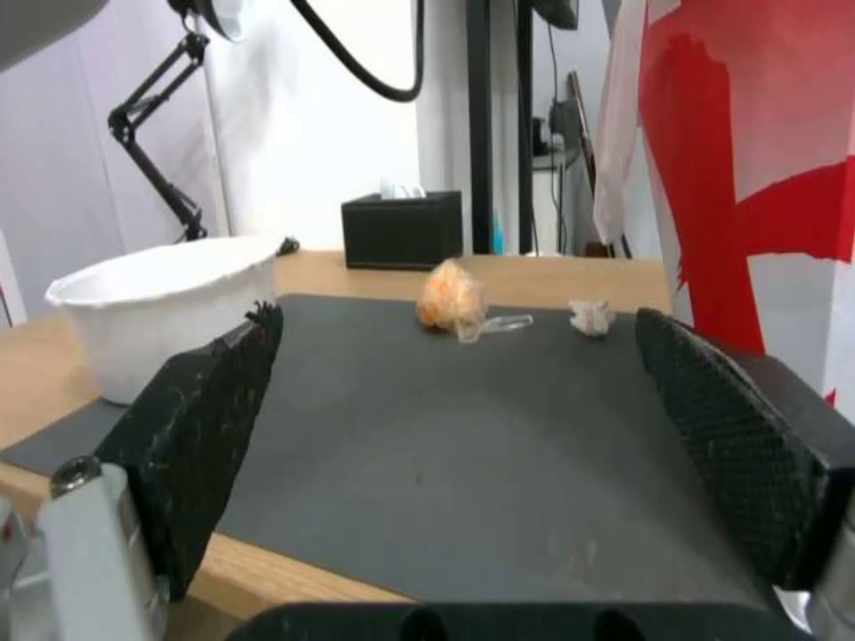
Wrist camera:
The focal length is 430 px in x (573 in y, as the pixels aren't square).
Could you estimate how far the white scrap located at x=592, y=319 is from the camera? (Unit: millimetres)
about 478 mm
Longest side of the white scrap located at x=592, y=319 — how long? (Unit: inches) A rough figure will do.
about 2 in
